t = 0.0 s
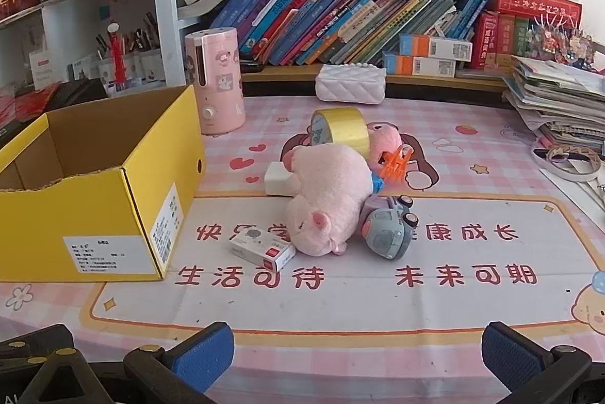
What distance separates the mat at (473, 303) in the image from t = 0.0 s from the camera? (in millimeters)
310 mm
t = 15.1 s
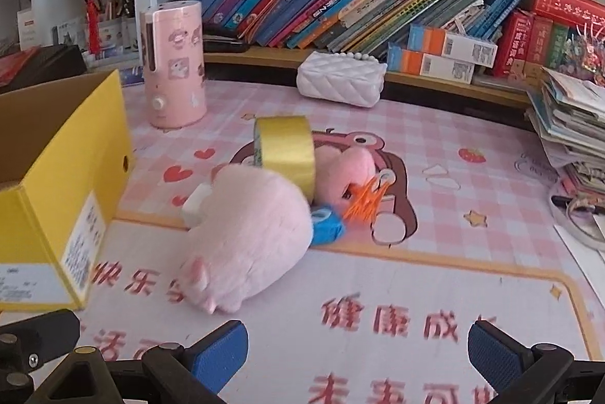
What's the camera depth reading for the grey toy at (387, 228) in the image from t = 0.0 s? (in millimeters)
325 mm
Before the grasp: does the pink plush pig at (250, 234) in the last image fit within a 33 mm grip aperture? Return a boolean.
false
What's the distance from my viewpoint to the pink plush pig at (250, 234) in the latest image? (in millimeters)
237 mm
